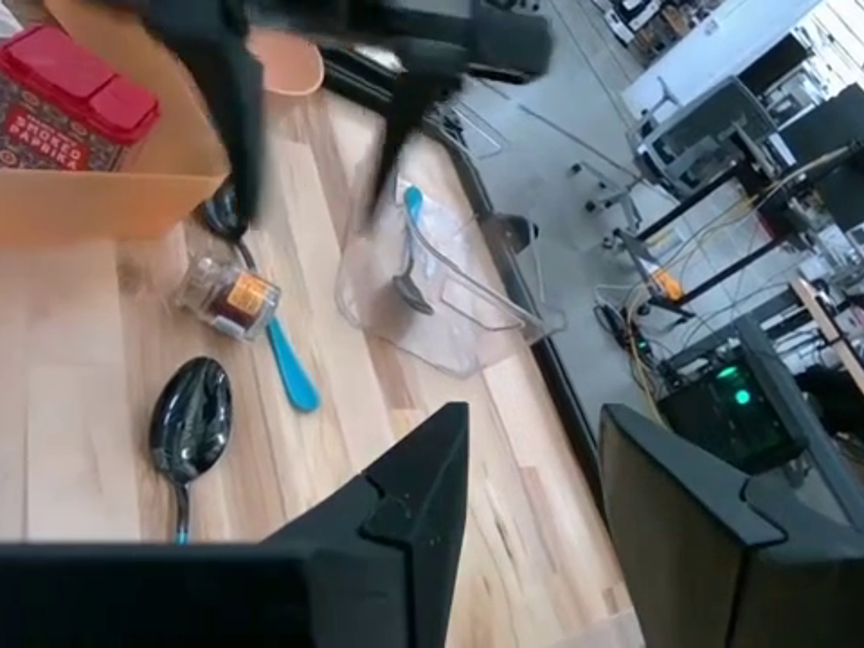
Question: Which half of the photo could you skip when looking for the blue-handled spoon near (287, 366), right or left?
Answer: right

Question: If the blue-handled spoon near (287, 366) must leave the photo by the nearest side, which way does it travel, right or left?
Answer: left

